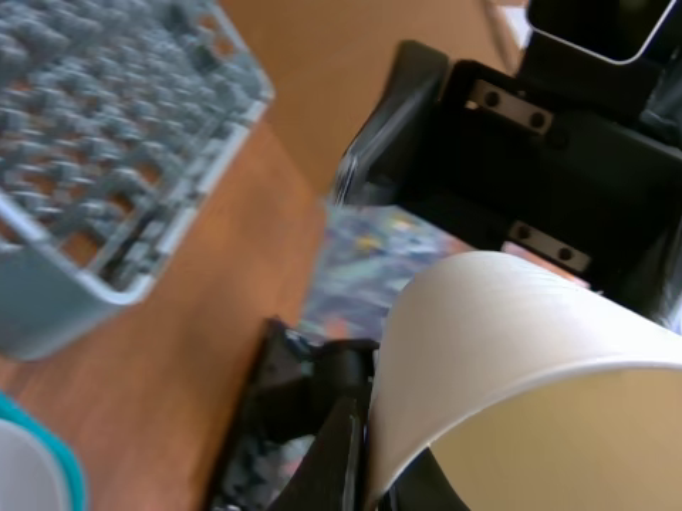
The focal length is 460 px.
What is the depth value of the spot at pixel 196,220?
Roughly 58.4 centimeters.
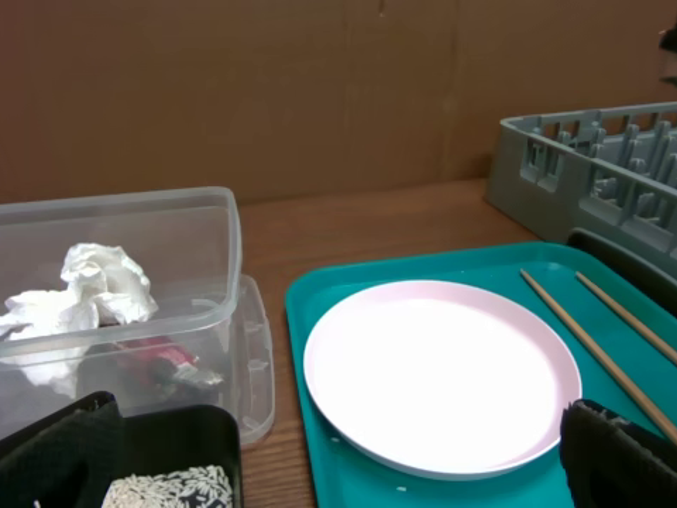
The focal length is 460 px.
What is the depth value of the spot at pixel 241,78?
Roughly 53.8 centimeters.
